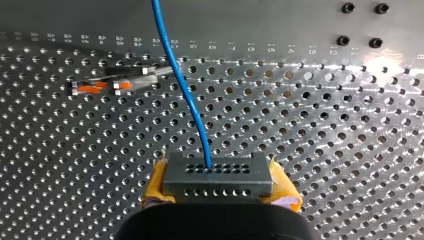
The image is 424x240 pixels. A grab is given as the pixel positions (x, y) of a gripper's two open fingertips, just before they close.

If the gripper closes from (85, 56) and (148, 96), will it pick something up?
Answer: Yes

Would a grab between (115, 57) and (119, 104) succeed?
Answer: Yes

